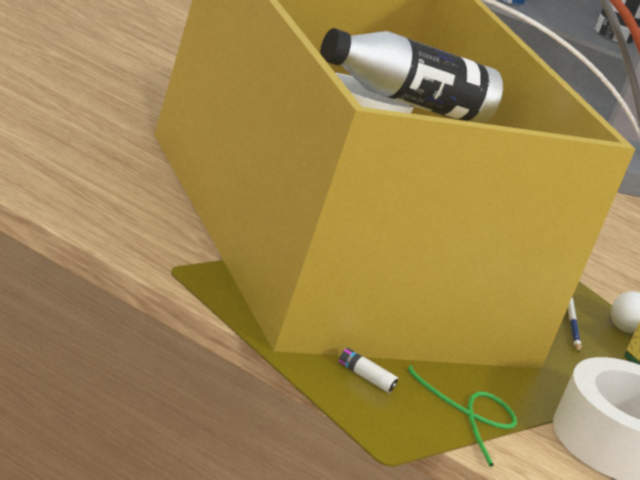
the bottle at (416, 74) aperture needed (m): 0.05
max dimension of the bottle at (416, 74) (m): 0.17
